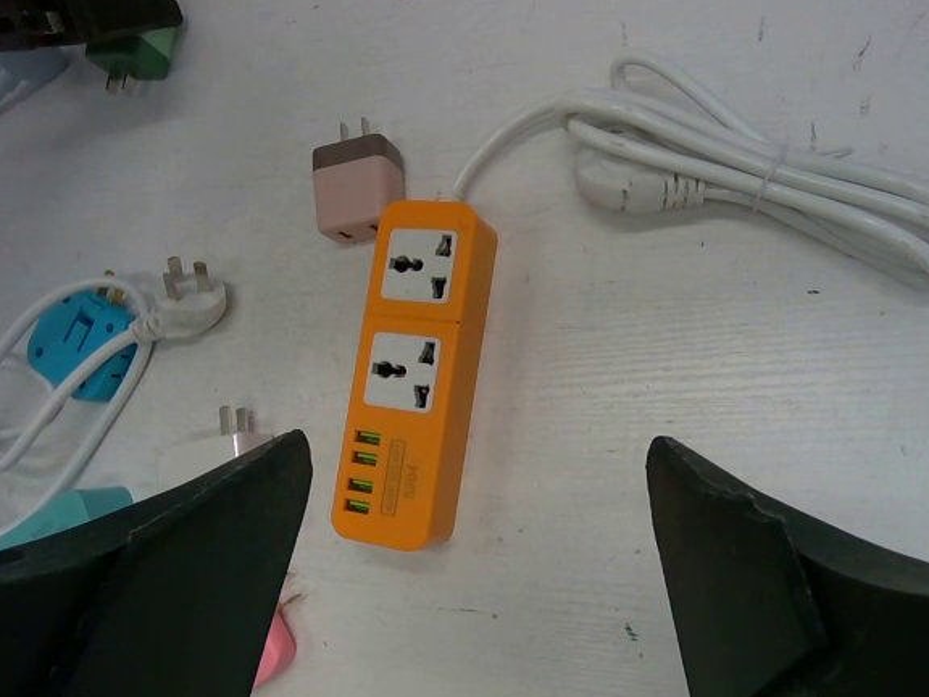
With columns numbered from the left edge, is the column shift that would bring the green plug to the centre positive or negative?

Positive.

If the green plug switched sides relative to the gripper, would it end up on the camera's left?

No.

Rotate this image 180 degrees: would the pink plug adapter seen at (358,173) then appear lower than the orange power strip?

Yes.

